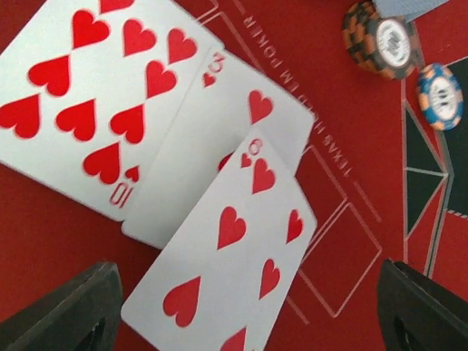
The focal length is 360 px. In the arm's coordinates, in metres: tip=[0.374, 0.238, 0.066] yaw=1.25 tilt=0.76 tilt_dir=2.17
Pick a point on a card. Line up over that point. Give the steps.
Card: pixel (205, 304)
Spot straight below the gripper: (198, 263)
Gap right in the image ≈ 0.004 m
Gap up in the image ≈ -0.015 m
Image right, in the arm's axes = (cos(yaw), sin(yaw)) = (cos(1.25), sin(1.25)) = (0.315, 0.949)
Image up, in the arm's axes = (-sin(yaw), cos(yaw)) = (-0.949, 0.315)
Move = gap right · image right + gap up · image up = 0.004 · (0.315, 0.949) + (-0.015) · (-0.949, 0.315) = (0.015, -0.001) m
Goal = tip + move = (0.374, 0.238) + (0.015, -0.001) = (0.389, 0.237) m
Distance to move = √(0.015² + (-0.001)²) = 0.015 m
Lined up before the move (within 0.02 m)? 0.015 < 0.02, so yes
